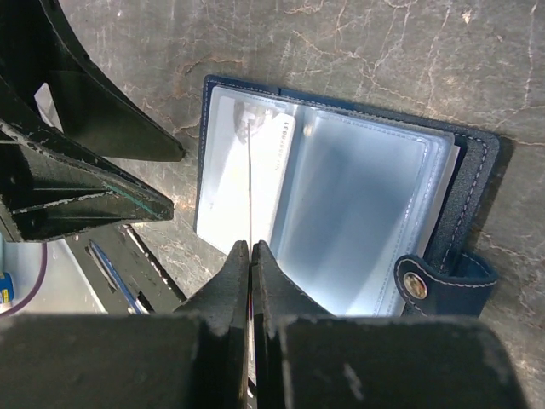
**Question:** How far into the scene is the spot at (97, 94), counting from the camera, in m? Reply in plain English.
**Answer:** It's about 0.215 m away.

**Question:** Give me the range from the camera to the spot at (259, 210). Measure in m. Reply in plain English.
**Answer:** 0.197 m.

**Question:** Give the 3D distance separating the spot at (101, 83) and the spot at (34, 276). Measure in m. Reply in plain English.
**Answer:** About 0.512 m, straight-line.

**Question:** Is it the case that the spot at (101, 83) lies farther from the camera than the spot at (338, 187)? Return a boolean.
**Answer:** true

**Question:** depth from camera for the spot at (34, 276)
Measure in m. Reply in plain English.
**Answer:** 0.587 m or so.

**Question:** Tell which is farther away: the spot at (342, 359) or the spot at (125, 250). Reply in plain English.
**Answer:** The spot at (125, 250), I'd say.

